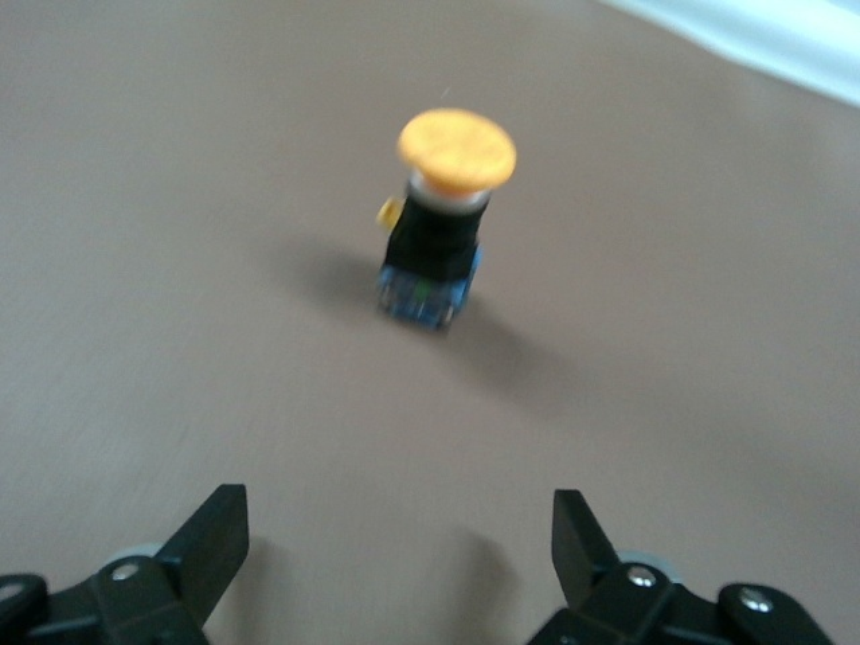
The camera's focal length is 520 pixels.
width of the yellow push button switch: 38 mm.
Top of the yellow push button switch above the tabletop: 78 mm.
